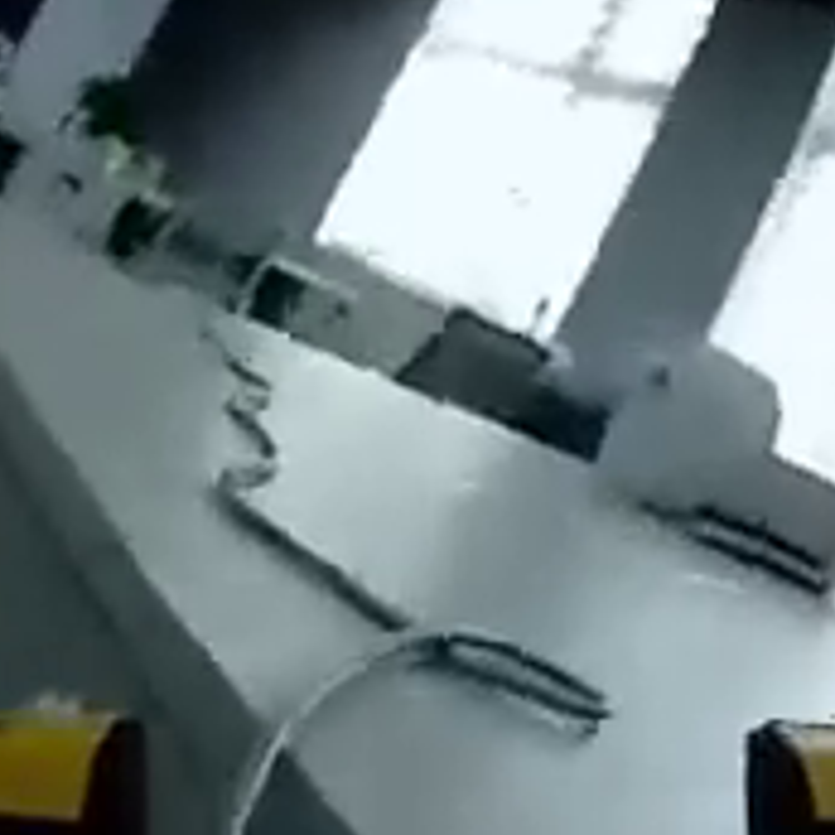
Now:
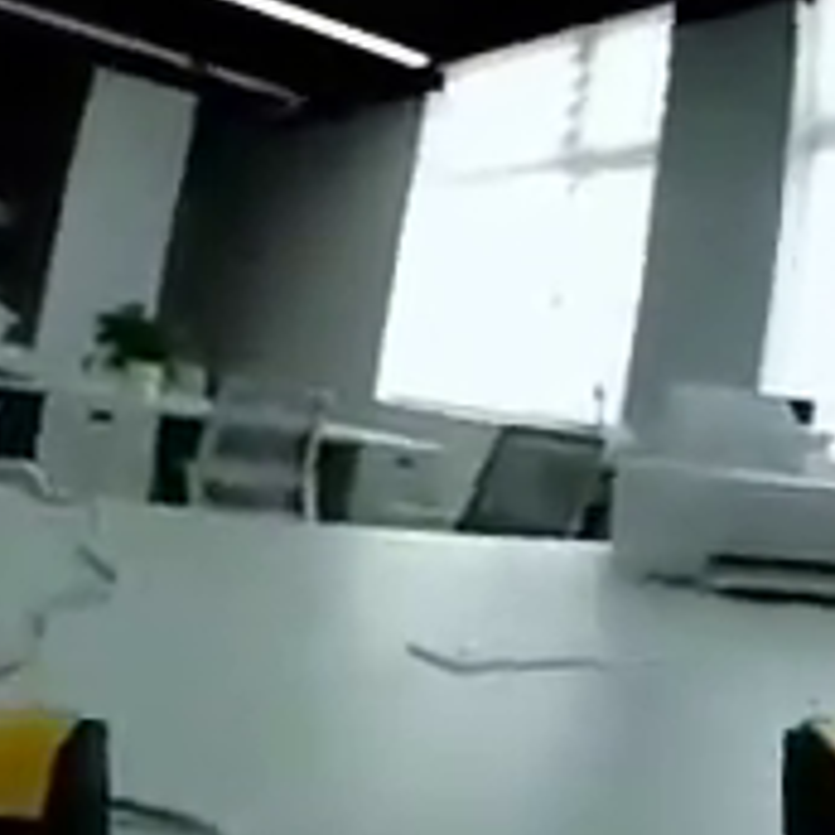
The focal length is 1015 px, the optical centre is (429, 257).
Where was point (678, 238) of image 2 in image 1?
[663, 187]
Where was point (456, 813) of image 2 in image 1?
[696, 695]
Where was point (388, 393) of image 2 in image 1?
[330, 238]
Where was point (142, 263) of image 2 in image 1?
[124, 39]
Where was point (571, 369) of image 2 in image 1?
[522, 275]
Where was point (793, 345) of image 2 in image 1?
[745, 323]
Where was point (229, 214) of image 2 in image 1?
[225, 17]
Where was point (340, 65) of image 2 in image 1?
out of view
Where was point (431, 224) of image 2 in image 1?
[424, 90]
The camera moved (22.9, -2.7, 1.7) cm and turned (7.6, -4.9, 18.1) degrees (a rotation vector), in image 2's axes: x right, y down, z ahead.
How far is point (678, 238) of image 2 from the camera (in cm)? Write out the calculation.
Match in image 1: (663, 187)
Lens distortion: small
Without the rotation = (663, 187) rotated by (-7.6, 4.9, -18.1) degrees = (741, 235)
Parallax in x = 741 − 678 = 63 px
Pixels from centre = 741 − 429 = 312 px
Depth = (focal length × move right − pixels from centre × move ahead) / parallax = (1015 × 22.9 − 312 × 1.7) / 63 = (23243.5 − 530.4) / 63 = 22713.1 / 63 = 360.5 cm
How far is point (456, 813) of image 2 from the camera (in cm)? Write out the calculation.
Match in image 1: (696, 695)
Lens distortion: too large to triangulate
Estimated depth ≈ 39.8 cm
